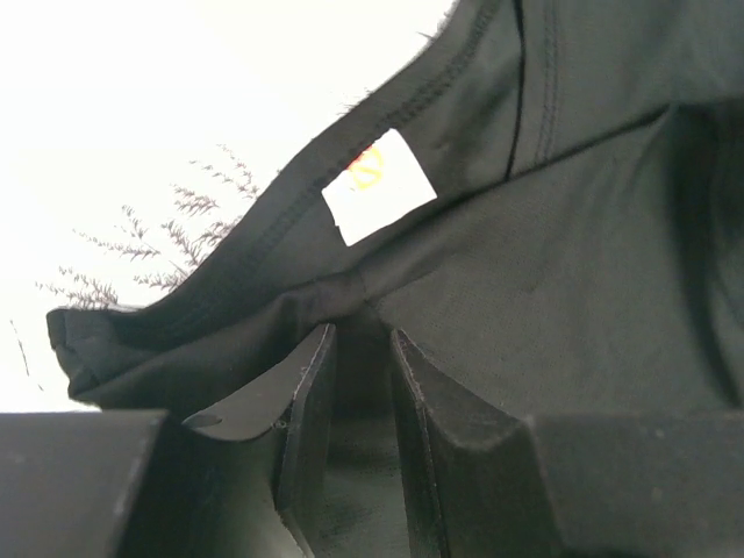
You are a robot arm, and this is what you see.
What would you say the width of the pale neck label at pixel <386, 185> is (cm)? 3.3
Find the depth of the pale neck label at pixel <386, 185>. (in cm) 15.1
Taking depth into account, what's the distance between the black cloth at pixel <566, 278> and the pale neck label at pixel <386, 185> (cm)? 8.1
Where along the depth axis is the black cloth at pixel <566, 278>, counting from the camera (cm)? 17.5
